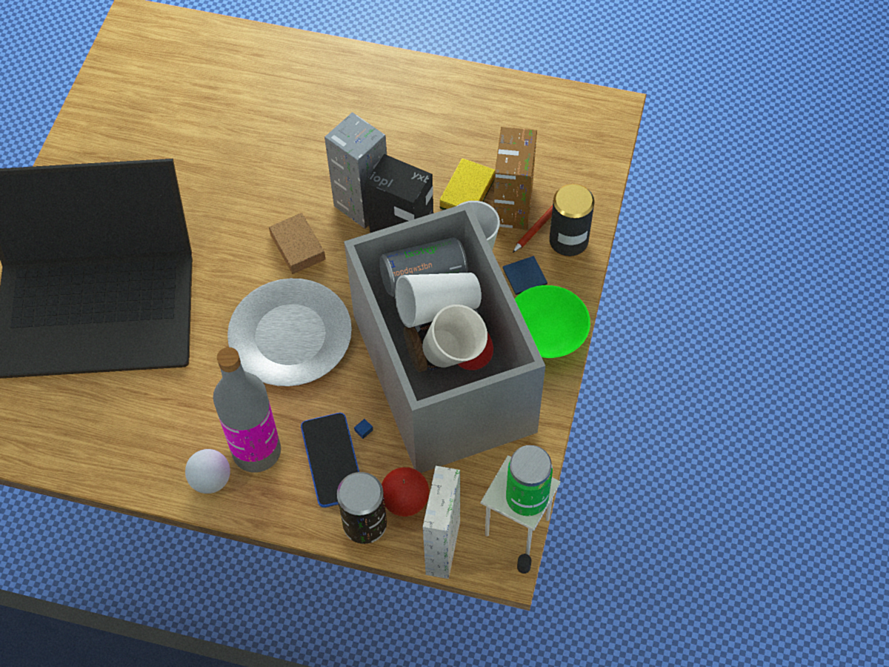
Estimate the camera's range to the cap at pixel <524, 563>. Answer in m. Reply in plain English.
Close to 1.99 meters.

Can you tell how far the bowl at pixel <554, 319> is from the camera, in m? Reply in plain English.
The depth is 2.22 meters.

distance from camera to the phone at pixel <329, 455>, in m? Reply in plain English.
2.10 meters.

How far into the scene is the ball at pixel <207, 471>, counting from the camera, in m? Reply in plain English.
Its depth is about 2.03 meters.

